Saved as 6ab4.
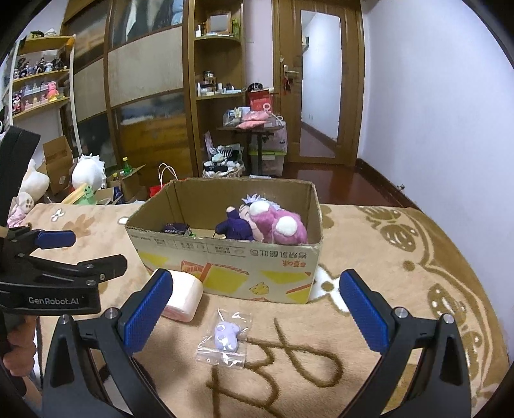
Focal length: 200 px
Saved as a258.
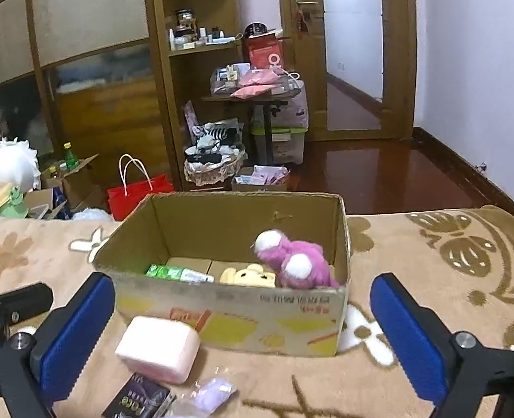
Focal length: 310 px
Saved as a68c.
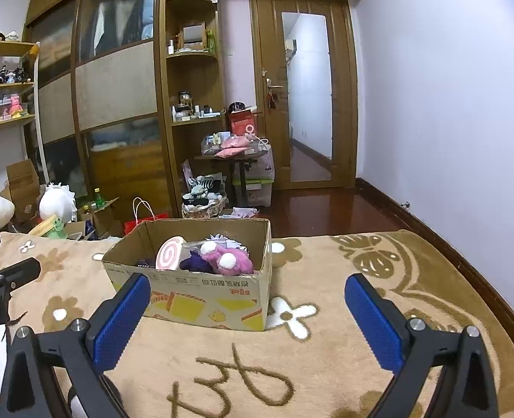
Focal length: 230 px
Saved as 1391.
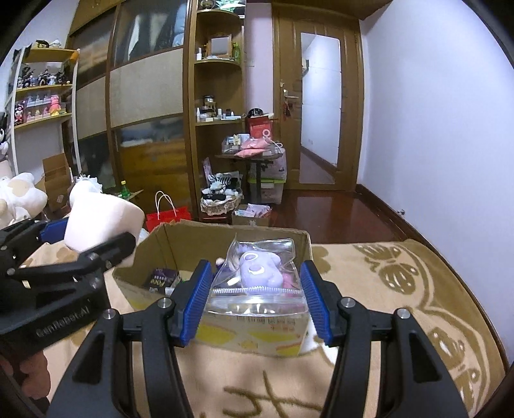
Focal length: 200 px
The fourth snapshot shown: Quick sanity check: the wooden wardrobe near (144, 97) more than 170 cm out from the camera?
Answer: no
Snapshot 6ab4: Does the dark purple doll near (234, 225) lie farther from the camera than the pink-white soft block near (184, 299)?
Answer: yes
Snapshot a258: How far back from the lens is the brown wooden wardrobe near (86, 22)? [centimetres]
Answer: 105.3 cm
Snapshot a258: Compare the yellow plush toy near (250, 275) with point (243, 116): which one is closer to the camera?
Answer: the yellow plush toy near (250, 275)
